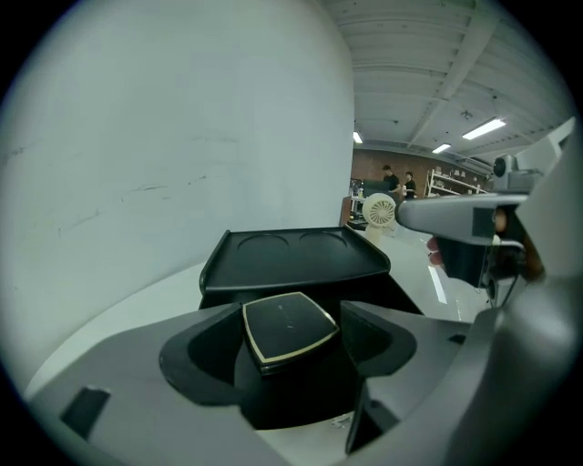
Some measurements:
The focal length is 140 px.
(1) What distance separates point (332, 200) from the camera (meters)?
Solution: 1.034 m
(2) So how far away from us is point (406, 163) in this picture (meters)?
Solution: 3.359 m
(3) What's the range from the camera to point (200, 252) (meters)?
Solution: 0.289 m
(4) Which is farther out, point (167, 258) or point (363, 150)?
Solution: Point (363, 150)
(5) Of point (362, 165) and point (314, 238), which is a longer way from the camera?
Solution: Point (362, 165)
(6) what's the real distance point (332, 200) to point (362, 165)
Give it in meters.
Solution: 4.205 m
